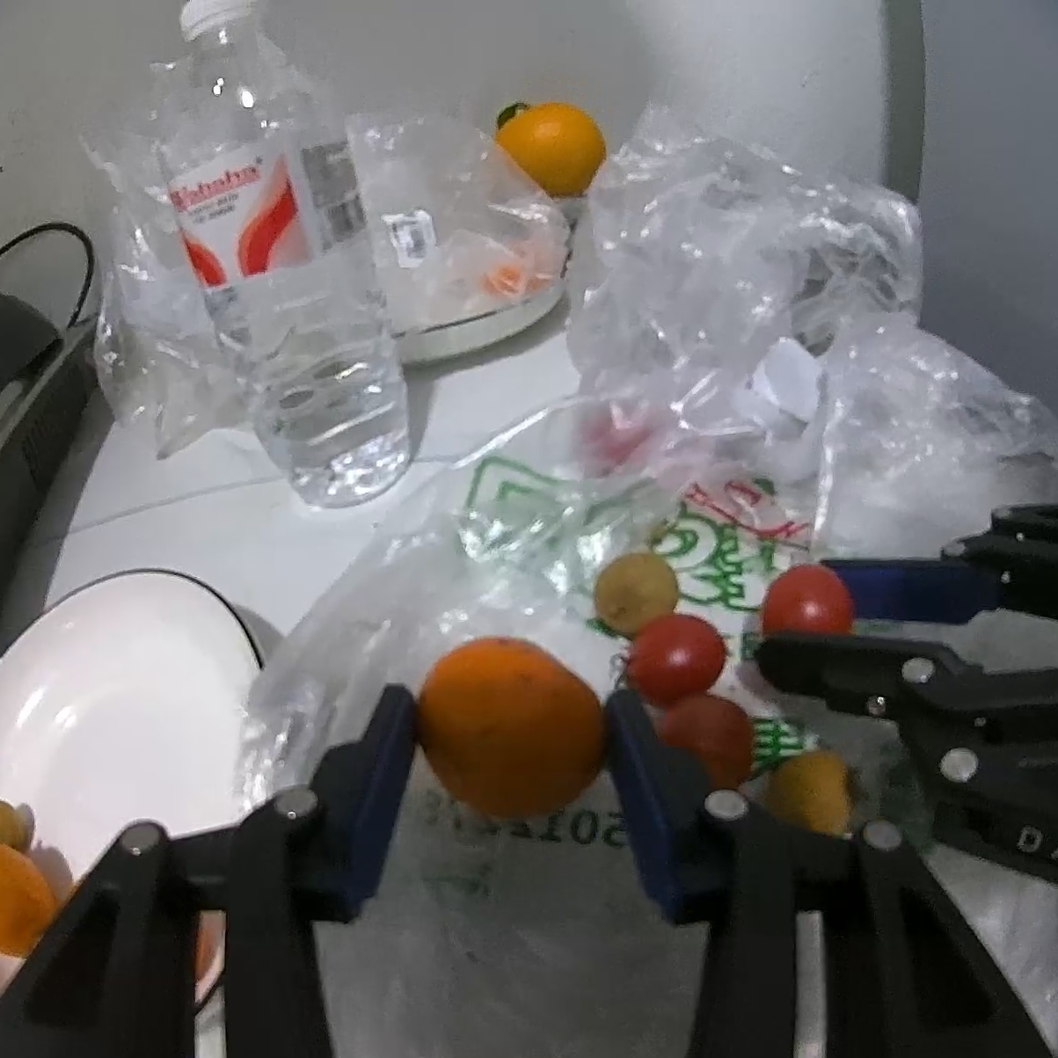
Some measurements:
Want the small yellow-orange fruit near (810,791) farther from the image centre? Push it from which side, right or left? left
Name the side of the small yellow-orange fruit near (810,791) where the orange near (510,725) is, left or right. left
